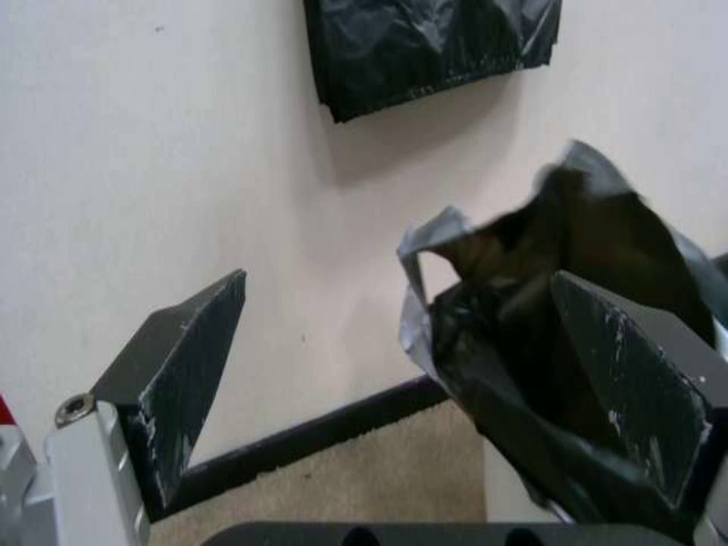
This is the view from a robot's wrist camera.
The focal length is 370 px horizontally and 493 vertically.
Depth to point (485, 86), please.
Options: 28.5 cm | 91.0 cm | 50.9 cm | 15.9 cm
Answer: 50.9 cm
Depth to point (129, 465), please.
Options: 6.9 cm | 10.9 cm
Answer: 6.9 cm
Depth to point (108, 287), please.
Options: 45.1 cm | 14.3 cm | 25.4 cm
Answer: 45.1 cm
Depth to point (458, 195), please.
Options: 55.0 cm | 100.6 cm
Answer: 55.0 cm
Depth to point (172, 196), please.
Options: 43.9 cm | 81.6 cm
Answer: 43.9 cm
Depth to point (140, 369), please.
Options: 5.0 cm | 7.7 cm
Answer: 7.7 cm
